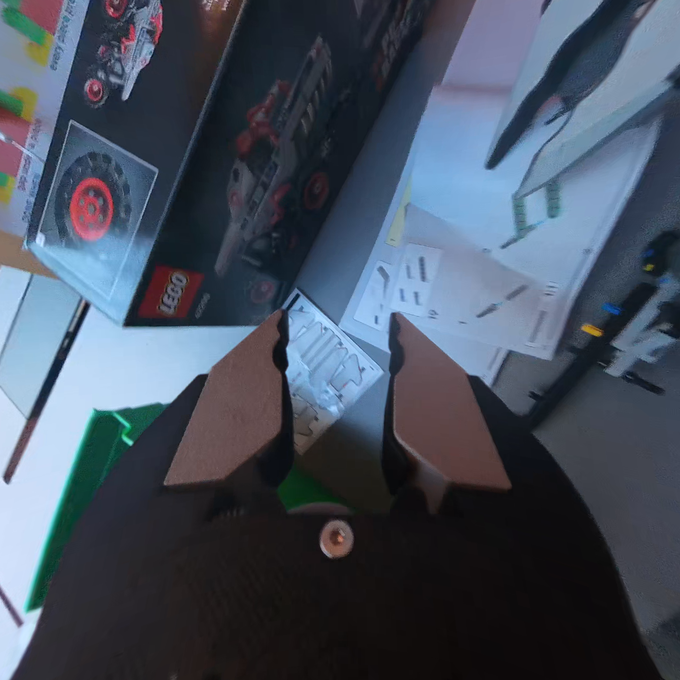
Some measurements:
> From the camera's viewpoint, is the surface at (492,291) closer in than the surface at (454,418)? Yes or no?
no
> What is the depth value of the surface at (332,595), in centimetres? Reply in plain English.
The camera sees the surface at (332,595) at a depth of 4.3cm.
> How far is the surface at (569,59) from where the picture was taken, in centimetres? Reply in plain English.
The depth of the surface at (569,59) is 14.3cm.
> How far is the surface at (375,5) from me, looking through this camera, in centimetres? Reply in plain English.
Measured from the camera, the surface at (375,5) is 16.3cm away.
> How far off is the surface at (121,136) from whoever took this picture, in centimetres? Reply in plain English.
The camera's distance to the surface at (121,136) comes out to 13.5cm.
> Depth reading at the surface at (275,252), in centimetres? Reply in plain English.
From the lens, the surface at (275,252) is about 20.6cm away.
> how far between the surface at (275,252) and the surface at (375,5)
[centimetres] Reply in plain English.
Measured point to point, the surface at (275,252) and the surface at (375,5) are 15.1cm apart.
